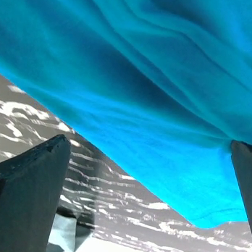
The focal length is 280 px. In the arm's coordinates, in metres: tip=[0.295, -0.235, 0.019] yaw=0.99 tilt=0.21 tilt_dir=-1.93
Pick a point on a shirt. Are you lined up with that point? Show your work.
Shirt: at (162, 23)
Where the gripper would land: (152, 136)
Offset right in the image ≈ 0.001 m
Offset up in the image ≈ 0.066 m
Image right, in the arm's axes = (cos(yaw), sin(yaw)) = (cos(0.99), sin(0.99)) = (0.549, 0.836)
Image up, in the arm's axes = (-sin(yaw), cos(yaw)) = (-0.836, 0.549)
Move = offset right · image right + offset up · image up = 0.001 · (0.549, 0.836) + 0.066 · (-0.836, 0.549) = (-0.055, 0.037) m
Goal = tip + move = (0.295, -0.235) + (-0.055, 0.037) = (0.240, -0.198) m
Distance to move = √((-0.055)² + 0.037²) = 0.066 m
Lined up (within 0.02 m)? 0.066 ≥ 0.02, so no
